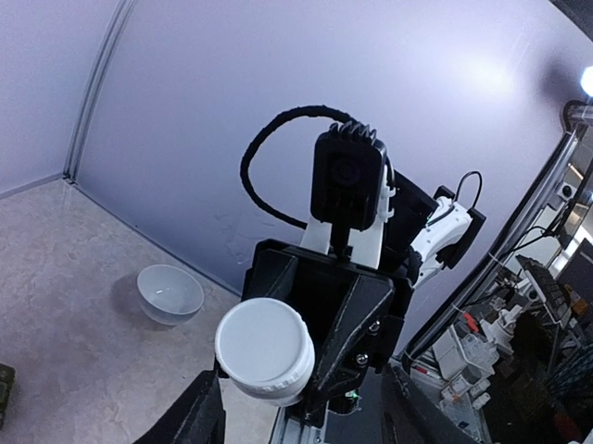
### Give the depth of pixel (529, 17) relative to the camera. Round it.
Approximately 47 centimetres.

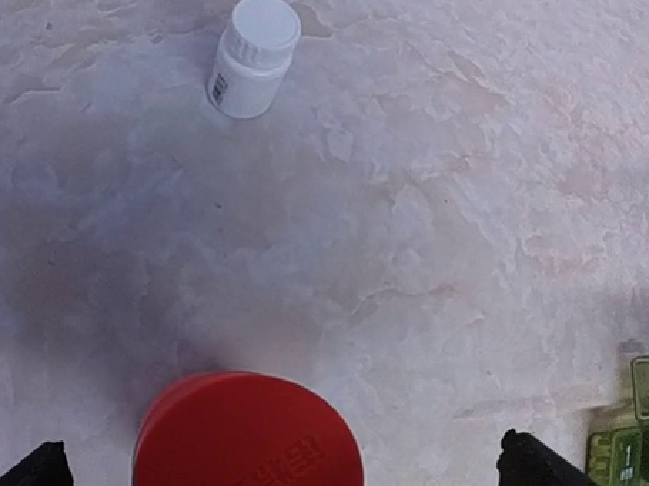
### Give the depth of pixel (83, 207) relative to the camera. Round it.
Approximately 20 centimetres.

